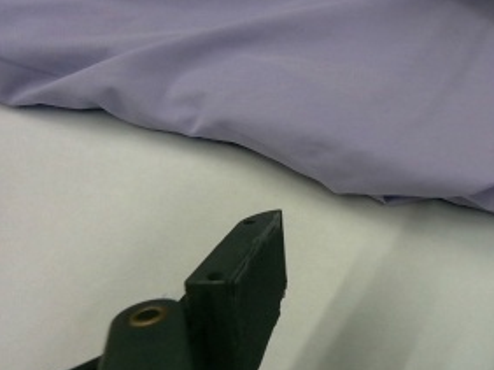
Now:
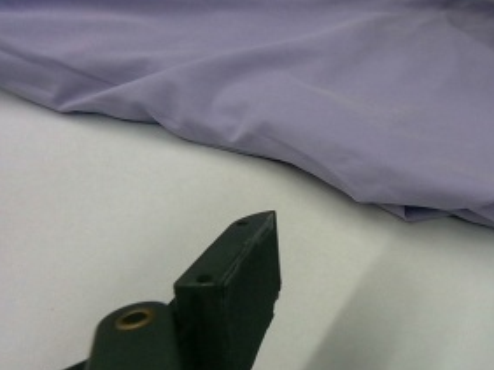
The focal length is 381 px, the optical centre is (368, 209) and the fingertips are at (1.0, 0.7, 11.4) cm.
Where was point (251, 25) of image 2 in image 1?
[213, 5]
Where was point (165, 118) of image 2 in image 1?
[118, 111]
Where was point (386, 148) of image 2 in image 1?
[362, 130]
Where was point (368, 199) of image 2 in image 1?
[346, 190]
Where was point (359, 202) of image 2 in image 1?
[337, 193]
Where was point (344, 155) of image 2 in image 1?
[316, 147]
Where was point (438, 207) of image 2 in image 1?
[422, 195]
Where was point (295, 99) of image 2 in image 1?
[260, 83]
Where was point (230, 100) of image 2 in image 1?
[187, 89]
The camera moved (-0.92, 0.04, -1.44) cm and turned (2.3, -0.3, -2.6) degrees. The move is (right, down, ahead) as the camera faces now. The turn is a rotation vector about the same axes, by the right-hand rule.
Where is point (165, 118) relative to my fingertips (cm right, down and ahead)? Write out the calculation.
Same point in image 1: (118, 111)
Lens distortion: small
Corrected for the turn = (118, 111) rotated by (-2.3, 0.3, 2.6) degrees = (128, 116)
Parallax in x = 128 - 165 = -37 px
Pixels from centre = 128 - 368 = -240 px
Depth = (focal length × move right - pixels from centre × move ahead) / parallax = (381 × (-0.92) - (-240) × (-1.44)) / (-37) = (-350.52 - 345.6) / (-37) = -696.12 / (-37) = 18.8 cm
Right of the camera = (x - centre x) × depth / focal length = (165 - 368) × 18.8 / 381 = -10.0 cm
Down from the camera = (y - centre y) × depth / focal length = (118 - 209) × 18.8 / 381 = -4.5 cm
Offset = (right, down, depth) - fingertips = (-10.0, -4.5, 18.8) - (1.0, 0.7, 11.4) = (-11.0, -5.2, 7.4) cm
Between the fingers? no
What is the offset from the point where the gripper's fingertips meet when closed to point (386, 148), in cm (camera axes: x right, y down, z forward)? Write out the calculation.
Same point in image 1: (362, 130)
Lens distortion: small
Corrected for the turn = (362, 130) rotated by (-2.3, 0.3, 2.6) degrees = (367, 146)
Parallax in x = 367 - 386 = -19 px
Pixels from centre = 367 - 368 = -1 px
Depth = (focal length × move right - pixels from centre × move ahead) / parallax = (381 × (-0.92) - (-1) × (-1.44)) / (-19) = (-350.52 - 1.44) / (-19) = -351.96 / (-19) = 18.5 cm
Right of the camera = (x - centre x) × depth / focal length = (386 - 368) × 18.5 / 381 = 0.9 cm
Down from the camera = (y - centre y) × depth / focal length = (148 - 209) × 18.5 / 381 = -3.0 cm
Offset = (right, down, depth) - fingertips = (0.9, -3.0, 18.5) - (1.0, 0.7, 11.4) = (-0.1, -3.7, 7.1) cm
Between the fingers? no
